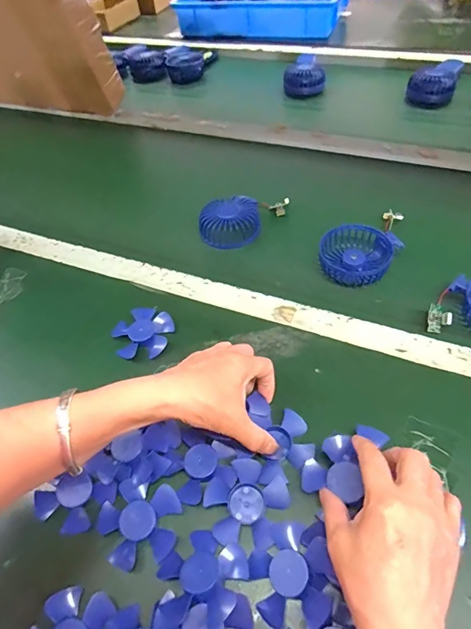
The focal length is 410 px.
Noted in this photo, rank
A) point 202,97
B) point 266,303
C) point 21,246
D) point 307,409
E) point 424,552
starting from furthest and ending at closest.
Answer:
point 202,97, point 21,246, point 266,303, point 307,409, point 424,552

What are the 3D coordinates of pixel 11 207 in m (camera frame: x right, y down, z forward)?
(-0.474, -0.227, 0.866)

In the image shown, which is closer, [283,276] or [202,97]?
[283,276]

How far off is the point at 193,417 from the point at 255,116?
0.757 m

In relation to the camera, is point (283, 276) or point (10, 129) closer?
point (283, 276)

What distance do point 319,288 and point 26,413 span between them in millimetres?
356

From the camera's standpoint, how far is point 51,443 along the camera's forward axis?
0.301 metres

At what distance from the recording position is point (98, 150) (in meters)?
0.865

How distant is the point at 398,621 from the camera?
0.805 ft

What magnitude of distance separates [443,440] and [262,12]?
108.6 centimetres

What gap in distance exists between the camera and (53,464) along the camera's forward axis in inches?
12.14

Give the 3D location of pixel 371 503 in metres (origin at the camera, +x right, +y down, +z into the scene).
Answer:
(0.092, 0.128, 0.278)

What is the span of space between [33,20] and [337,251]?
0.627 m

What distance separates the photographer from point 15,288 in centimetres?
55.7

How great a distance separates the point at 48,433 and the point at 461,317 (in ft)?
1.394

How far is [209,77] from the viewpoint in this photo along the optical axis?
38.42 inches

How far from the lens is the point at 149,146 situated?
0.847 m

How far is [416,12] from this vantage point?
3.647ft

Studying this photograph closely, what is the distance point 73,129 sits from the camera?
850 mm

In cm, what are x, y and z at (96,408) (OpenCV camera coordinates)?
(-10.6, 7.1, 31.3)

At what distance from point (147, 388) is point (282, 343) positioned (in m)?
0.179

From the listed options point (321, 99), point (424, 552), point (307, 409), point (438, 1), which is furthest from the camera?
point (438, 1)

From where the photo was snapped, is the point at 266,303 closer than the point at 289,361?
No
